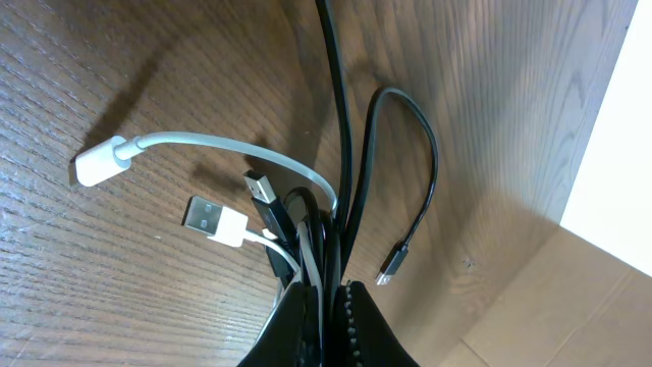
greater camera distance (the point at (17, 118), the point at (386, 98)) = point at (386, 98)
greater camera distance (the point at (140, 184), the point at (67, 36)) = point at (140, 184)
greater camera distance (the point at (433, 18), the point at (542, 242)) = point at (542, 242)
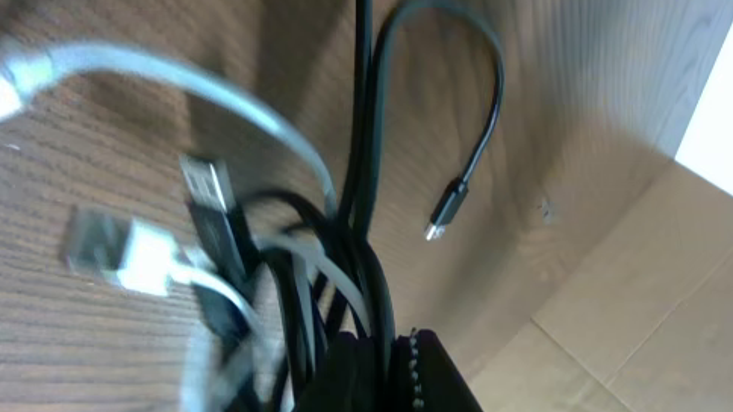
greater camera distance (the point at (71, 390), the point at (399, 138)) = point at (399, 138)
greater camera distance (the point at (218, 94), the point at (368, 368)) = point at (218, 94)
greater camera distance (the point at (168, 156), the point at (396, 350)) = point at (168, 156)
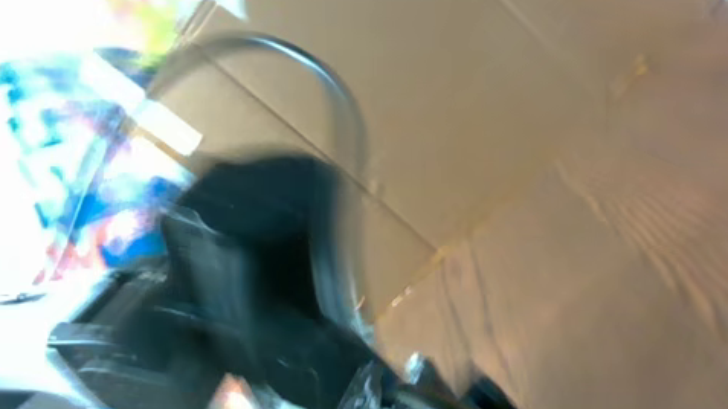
greater camera distance (the point at (710, 112), the point at (243, 318)) = point at (710, 112)
greater camera distance (the point at (43, 165), the point at (313, 281)) = point at (43, 165)
greater camera distance (the point at (156, 313), the point at (110, 122)) = point at (110, 122)
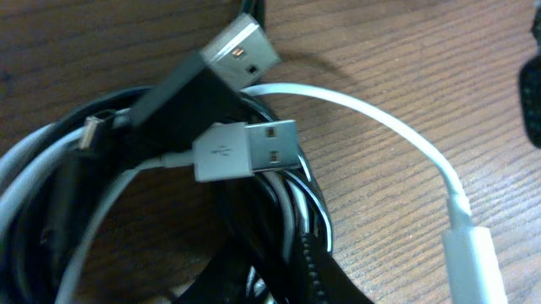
greater camera distance (the point at (113, 58), the point at (379, 20)) = point at (379, 20)
greater camera distance (the point at (426, 79), the point at (287, 259)) = point at (426, 79)
greater camera distance (the point at (450, 127), the point at (95, 98)) = point at (450, 127)
